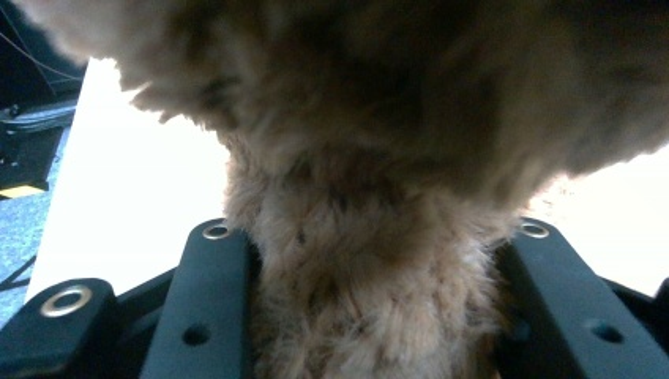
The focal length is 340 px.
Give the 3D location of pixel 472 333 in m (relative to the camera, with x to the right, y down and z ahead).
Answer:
(0.026, 0.027, 0.064)

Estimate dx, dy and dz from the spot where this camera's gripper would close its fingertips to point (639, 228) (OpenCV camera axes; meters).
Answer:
(0.168, 0.026, 0.085)

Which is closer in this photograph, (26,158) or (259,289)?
(259,289)

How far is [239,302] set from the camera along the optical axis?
0.058 m

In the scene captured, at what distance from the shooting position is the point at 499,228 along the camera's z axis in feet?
0.241

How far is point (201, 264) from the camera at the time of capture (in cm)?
6.7

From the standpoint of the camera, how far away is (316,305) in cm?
6.3

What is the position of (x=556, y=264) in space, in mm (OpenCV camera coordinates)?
(44, 15, 67)

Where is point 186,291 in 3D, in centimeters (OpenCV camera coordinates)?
(-2.6, 1.8, 6.0)

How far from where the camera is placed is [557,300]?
5.9 centimetres

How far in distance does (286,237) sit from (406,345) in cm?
2.9

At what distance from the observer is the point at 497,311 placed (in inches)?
2.60

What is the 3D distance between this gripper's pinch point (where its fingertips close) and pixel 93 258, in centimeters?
16.2

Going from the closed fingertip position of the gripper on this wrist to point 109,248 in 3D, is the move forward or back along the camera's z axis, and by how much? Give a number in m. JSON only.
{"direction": "forward", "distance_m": 0.082}

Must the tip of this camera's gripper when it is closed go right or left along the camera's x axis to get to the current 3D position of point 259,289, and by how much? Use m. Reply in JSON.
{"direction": "left", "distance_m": 0.019}

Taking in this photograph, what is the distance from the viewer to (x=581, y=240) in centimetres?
18.7

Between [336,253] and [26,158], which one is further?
[26,158]

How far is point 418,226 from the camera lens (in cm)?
6.7

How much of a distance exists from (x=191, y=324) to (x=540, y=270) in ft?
0.209

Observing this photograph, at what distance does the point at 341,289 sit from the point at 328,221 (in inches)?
0.51

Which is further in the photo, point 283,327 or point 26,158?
point 26,158

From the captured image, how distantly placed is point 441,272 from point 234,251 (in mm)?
41

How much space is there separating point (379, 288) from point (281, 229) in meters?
0.022

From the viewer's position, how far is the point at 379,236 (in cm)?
6.6
